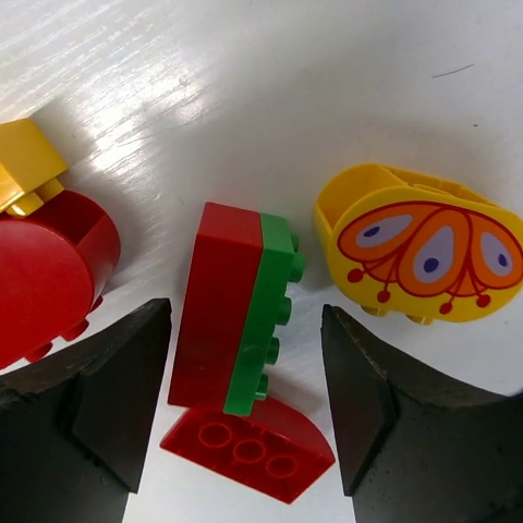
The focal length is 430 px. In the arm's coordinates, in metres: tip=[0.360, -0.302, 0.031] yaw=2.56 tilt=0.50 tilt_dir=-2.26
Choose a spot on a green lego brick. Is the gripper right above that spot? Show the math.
Green lego brick: at (280, 266)
Where the gripper would land: (243, 313)
Offset right in the picture ≈ 0.010 m
Offset up in the picture ≈ 0.025 m
Picture right, in the arm's axes = (cos(yaw), sin(yaw)) = (cos(2.56), sin(2.56)) = (-0.836, 0.549)
Picture up, in the arm's axes = (-sin(yaw), cos(yaw)) = (-0.549, -0.836)
Move = offset right * picture right + offset up * picture up = 0.010 * (-0.836, 0.549) + 0.025 * (-0.549, -0.836) = (-0.022, -0.015) m
Goal = tip + move = (0.360, -0.302) + (-0.022, -0.015) = (0.338, -0.317) m
Length of the move = sqrt((-0.022)^2 + (-0.015)^2) = 0.027 m
Lined up (within 0.02 m)? 0.027 >= 0.02, so no
